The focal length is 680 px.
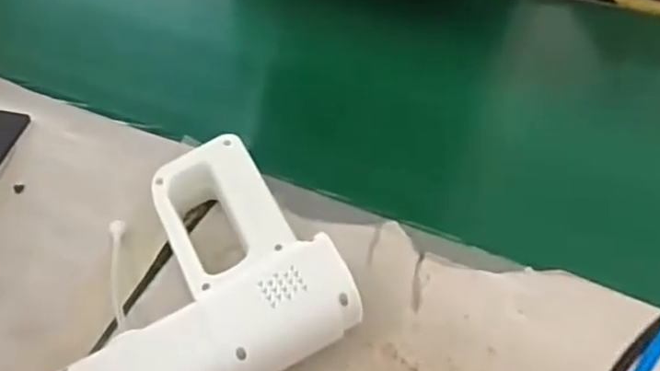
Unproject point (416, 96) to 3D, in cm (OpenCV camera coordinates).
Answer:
(11.2, -11.8, 90.9)

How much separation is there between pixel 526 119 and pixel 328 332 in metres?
0.548

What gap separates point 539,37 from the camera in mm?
879

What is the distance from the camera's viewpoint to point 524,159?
930 millimetres

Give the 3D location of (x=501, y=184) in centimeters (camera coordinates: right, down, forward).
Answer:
(22.6, -0.2, 94.0)

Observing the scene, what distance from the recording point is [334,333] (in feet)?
1.545

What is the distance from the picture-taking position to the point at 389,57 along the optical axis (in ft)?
2.921

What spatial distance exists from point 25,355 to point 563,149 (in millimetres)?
698

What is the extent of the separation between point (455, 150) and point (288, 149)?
0.228 m

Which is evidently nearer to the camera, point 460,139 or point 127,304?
point 127,304

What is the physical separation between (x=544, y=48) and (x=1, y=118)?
648 millimetres

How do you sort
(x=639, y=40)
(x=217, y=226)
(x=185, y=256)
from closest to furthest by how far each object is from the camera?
(x=185, y=256) < (x=217, y=226) < (x=639, y=40)

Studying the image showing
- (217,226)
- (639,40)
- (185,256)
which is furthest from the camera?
(639,40)

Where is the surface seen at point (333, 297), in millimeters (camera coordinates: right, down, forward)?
(1, 75, 461)

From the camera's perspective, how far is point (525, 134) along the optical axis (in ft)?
3.018

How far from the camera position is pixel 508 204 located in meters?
0.943

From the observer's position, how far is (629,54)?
0.857 m

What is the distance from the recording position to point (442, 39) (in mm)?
891

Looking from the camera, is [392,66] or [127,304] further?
[392,66]

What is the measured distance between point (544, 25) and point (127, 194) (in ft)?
1.859

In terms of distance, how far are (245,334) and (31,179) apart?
0.953 feet

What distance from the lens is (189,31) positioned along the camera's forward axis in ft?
2.698

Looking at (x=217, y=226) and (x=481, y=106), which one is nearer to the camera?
(x=217, y=226)
